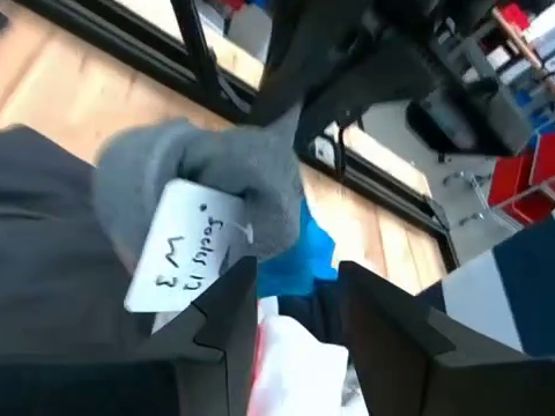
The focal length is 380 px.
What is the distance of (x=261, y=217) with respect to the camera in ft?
0.518

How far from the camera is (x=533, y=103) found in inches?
115.42

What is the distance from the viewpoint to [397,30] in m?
0.151

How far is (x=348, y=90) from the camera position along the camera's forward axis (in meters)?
0.158

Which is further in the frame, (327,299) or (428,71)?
(327,299)

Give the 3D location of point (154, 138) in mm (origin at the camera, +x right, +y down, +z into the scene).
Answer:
(-50, -28, 149)

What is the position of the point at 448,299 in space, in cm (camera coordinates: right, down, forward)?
(18.3, 9.9, 40.6)

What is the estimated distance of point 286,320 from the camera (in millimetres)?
219

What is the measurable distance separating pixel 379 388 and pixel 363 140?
2.201 ft

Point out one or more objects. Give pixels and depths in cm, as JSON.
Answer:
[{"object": "white tag", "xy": [191, 247], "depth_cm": 14.6}, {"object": "grey sock", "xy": [230, 160], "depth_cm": 14.9}]

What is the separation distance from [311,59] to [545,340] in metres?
0.300

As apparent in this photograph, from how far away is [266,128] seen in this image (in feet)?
0.502

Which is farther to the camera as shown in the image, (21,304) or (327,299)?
(327,299)

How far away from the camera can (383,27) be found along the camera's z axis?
0.498 ft

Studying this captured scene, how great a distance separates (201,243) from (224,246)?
0.011 m

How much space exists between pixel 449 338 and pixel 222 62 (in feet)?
1.746

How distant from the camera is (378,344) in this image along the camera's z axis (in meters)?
0.077

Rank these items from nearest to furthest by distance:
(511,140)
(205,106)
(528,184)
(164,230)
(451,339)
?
(451,339)
(164,230)
(511,140)
(205,106)
(528,184)
